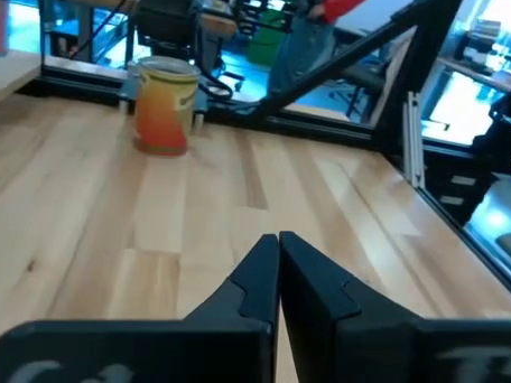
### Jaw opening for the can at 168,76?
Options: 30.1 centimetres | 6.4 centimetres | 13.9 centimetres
6.4 centimetres

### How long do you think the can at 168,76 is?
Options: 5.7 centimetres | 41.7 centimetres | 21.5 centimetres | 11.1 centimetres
11.1 centimetres

